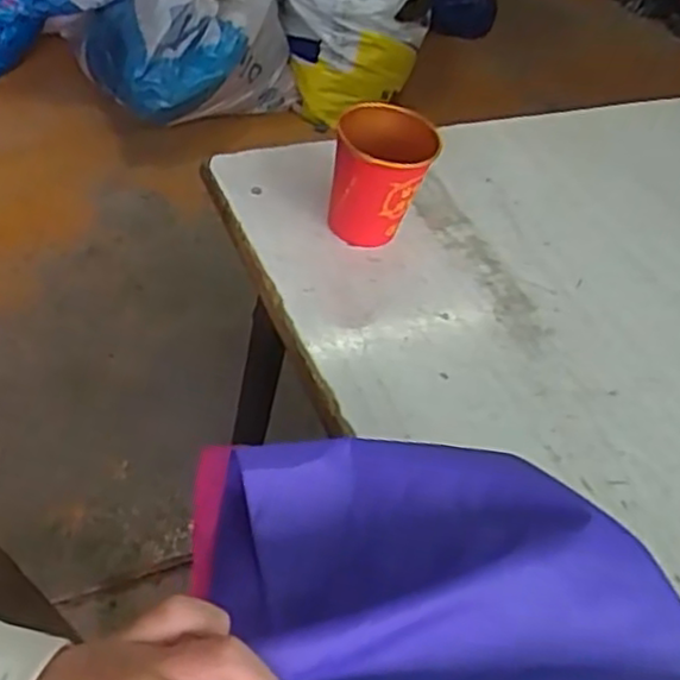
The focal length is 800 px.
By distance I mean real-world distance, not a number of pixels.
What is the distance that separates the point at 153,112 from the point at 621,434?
56.83 inches

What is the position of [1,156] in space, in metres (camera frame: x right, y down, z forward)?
(-0.751, -0.409, 1.691)

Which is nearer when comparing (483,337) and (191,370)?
(483,337)

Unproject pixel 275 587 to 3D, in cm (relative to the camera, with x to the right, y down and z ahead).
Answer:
(-3.1, 11.7, 37.9)

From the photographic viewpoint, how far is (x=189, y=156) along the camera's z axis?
1.715m

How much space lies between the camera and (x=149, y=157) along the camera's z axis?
170.4cm

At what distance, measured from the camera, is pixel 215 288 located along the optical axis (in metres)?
1.529

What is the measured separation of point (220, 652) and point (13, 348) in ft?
3.934

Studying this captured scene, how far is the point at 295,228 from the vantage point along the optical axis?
1.949 feet

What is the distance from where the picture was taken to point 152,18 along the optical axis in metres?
1.590

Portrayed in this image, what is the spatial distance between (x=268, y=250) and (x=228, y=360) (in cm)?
87.6

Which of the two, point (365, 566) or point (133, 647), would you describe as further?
point (365, 566)

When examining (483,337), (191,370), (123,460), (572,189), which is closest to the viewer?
(483,337)

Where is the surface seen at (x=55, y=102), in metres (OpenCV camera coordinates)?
(-0.670, -0.559, 1.803)

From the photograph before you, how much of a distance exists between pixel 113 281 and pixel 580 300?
1.079m

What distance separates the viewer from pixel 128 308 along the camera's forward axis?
1468 mm

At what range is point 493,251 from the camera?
62.3 cm

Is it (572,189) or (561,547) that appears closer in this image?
(561,547)

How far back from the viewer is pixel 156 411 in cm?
134.0

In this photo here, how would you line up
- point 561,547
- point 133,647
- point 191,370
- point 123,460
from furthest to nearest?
1. point 191,370
2. point 123,460
3. point 561,547
4. point 133,647

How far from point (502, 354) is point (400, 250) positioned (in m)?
0.110

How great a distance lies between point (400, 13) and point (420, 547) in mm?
1726

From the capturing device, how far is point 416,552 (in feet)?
1.266
